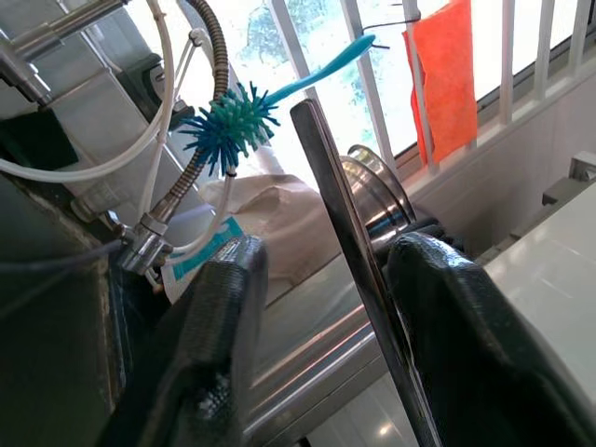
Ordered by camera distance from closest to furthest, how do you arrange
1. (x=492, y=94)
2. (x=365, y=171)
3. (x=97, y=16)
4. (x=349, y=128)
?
(x=97, y=16) < (x=365, y=171) < (x=349, y=128) < (x=492, y=94)

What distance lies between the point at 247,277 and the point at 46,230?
0.42m

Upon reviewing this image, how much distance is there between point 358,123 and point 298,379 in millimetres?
448

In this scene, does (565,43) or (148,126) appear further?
(565,43)

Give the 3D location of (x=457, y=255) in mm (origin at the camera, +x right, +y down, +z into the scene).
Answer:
(34, 7, 79)

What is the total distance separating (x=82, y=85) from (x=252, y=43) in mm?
246

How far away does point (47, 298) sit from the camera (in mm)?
412

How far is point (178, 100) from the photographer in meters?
0.48

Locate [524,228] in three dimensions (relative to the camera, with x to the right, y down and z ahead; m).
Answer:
(0.462, 0.012, 0.761)

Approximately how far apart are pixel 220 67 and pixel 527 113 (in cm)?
74.5

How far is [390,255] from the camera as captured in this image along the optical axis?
10.0 cm

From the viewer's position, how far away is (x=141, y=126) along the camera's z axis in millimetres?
459

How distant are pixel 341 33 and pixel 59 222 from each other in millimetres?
460

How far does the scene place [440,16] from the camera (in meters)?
0.60

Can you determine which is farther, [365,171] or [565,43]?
[565,43]

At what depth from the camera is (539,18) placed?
756mm

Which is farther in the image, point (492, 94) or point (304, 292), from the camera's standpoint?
point (492, 94)

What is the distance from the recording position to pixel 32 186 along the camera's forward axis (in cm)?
38.4

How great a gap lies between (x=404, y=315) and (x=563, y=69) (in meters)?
1.04

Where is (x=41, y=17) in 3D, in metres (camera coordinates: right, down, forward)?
(-0.238, -0.189, 0.342)

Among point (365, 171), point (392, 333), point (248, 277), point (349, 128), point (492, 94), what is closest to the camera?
point (248, 277)

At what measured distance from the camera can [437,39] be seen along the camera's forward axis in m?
0.62

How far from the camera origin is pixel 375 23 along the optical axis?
0.57 meters
